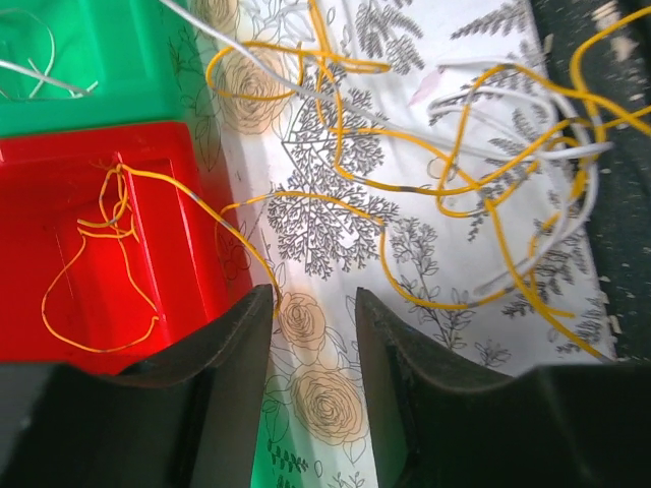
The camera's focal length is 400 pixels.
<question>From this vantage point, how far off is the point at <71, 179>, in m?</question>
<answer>0.174 m</answer>
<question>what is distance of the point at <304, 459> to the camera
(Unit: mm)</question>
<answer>196 mm</answer>
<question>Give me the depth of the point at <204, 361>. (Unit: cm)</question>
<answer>7.8 cm</answer>
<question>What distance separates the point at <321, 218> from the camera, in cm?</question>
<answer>16.8 cm</answer>
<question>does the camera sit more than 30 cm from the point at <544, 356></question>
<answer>No</answer>
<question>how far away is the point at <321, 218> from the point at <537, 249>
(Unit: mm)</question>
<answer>81 mm</answer>
